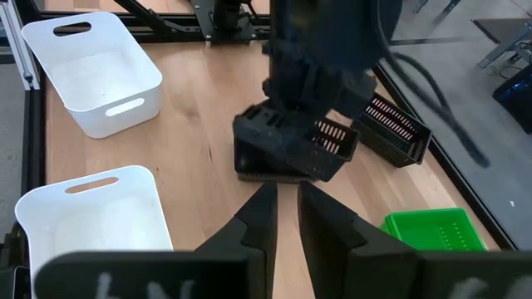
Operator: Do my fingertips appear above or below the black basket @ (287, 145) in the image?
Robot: below
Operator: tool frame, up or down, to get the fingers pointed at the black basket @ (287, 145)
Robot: down
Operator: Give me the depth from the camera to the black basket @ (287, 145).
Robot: ~27.5 cm
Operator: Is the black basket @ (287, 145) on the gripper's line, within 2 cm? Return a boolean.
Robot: false
